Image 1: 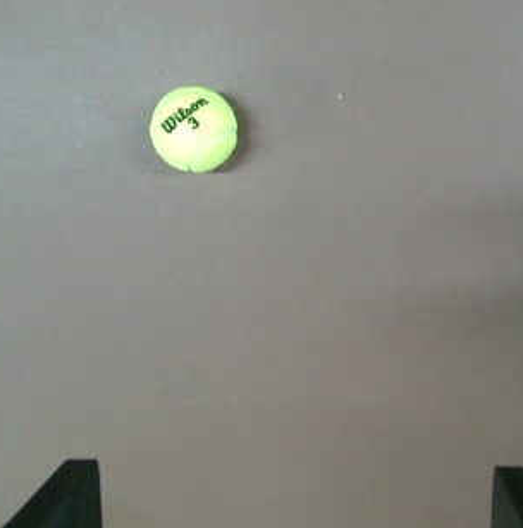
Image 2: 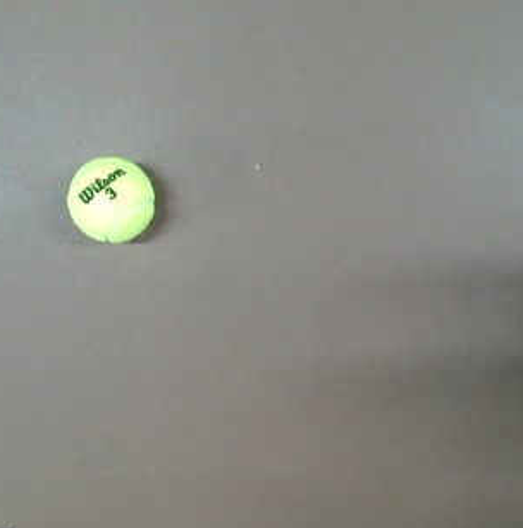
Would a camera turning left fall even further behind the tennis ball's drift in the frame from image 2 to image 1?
yes
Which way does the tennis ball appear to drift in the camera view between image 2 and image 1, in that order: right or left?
right
